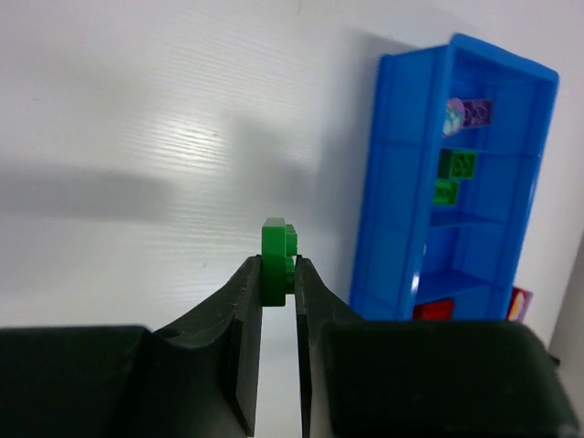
The surface at (59,21) vs the surface at (509,248): is the first one nearer the camera? Return a boolean.
Answer: True
What is the depth value of the surface at (348,72)?
Answer: About 340 mm.
Along the viewing direction, how far away is the surface at (273,64)?
Answer: About 298 mm.
Looking at this photo, is the surface at (88,303) farther from the camera than the surface at (516,223)? Return a boolean.
Answer: False
What's the z-distance of the surface at (198,26) from the camera?
Answer: About 261 mm.
Can you estimate how far the surface at (59,21) is from the surface at (198,26)?
Answer: About 88 mm.
Calculate the distance from the surface at (509,248) to the surface at (348,72).
Answer: About 292 mm.
How far is it from the surface at (516,223) over to the surface at (273,64)?
Answer: About 340 mm.
